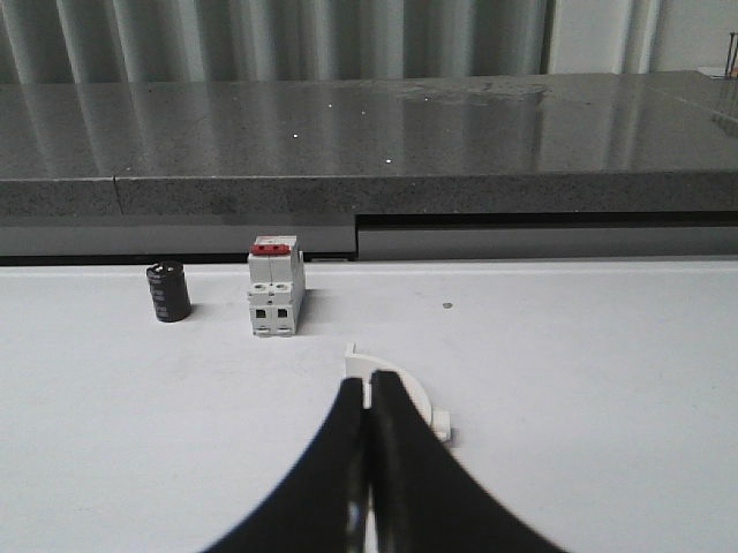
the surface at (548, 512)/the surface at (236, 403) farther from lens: The surface at (236, 403).
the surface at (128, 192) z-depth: 549 mm.
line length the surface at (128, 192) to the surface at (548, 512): 452 mm.
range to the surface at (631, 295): 513 mm.
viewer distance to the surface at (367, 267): 578 mm.
